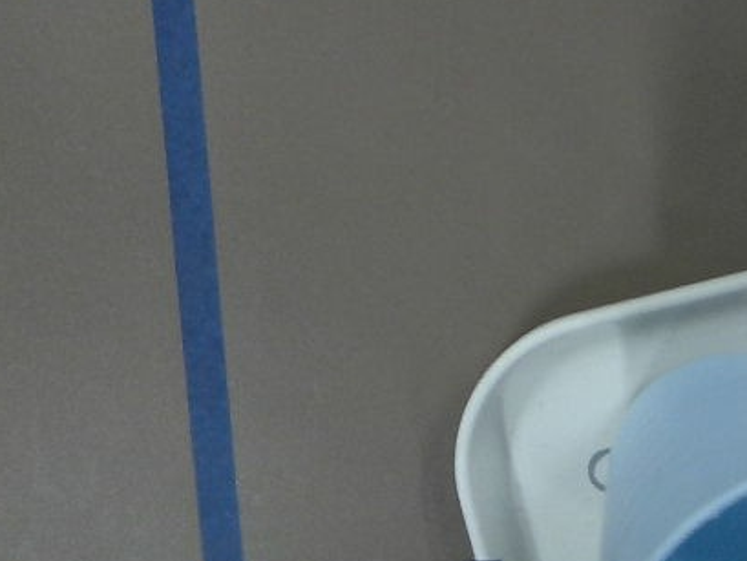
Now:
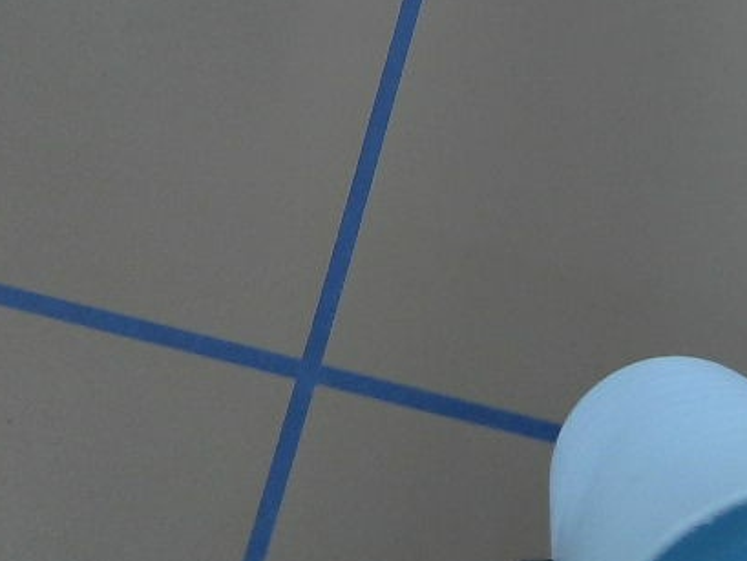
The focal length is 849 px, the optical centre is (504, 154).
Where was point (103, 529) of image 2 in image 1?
out of view
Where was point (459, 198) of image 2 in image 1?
out of view
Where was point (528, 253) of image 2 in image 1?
out of view
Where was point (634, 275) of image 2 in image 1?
out of view
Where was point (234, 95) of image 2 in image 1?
out of view
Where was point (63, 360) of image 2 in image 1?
out of view
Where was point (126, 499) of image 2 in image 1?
out of view
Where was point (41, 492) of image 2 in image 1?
out of view
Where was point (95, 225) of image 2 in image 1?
out of view
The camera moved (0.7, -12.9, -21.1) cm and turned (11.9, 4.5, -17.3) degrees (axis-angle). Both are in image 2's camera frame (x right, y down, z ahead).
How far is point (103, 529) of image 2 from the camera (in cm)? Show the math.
In image 1: out of view, so can't triangulate
Estimated depth ≈ 39.0 cm
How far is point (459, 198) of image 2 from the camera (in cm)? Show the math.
In image 1: out of view, so can't triangulate
Estimated depth ≈ 42.5 cm
